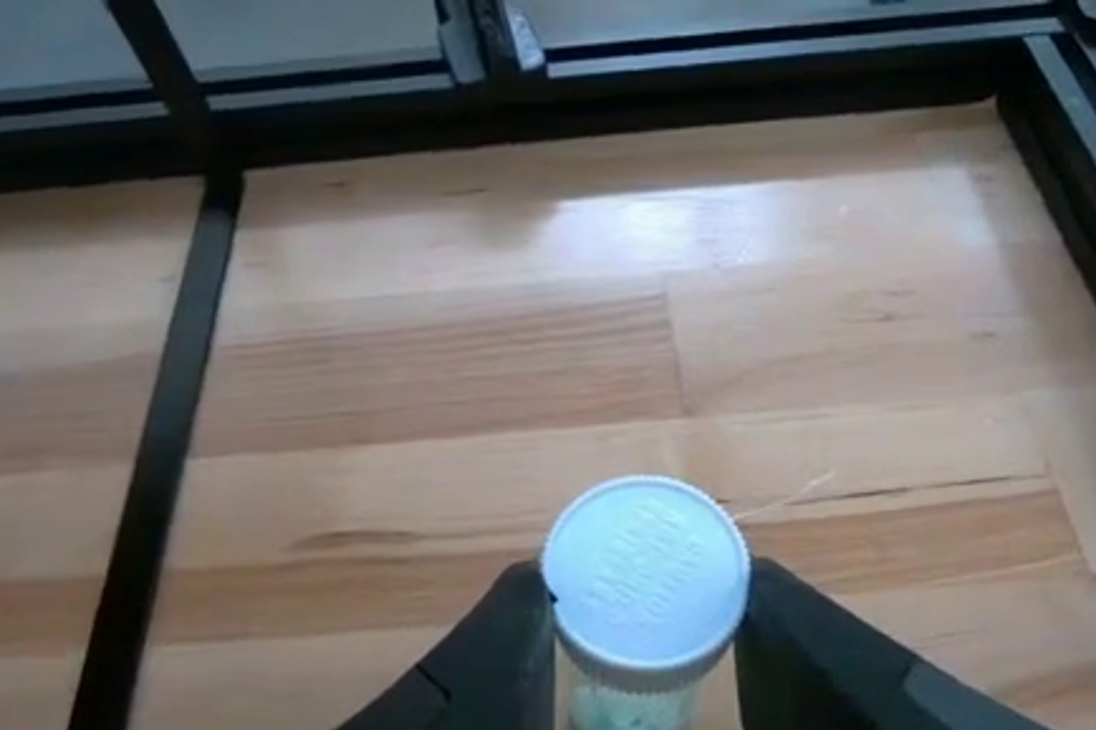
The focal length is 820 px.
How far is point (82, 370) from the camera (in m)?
0.20
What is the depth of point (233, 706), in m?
0.16
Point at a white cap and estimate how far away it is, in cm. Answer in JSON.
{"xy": [645, 554], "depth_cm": 10.2}
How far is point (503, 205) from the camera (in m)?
0.22
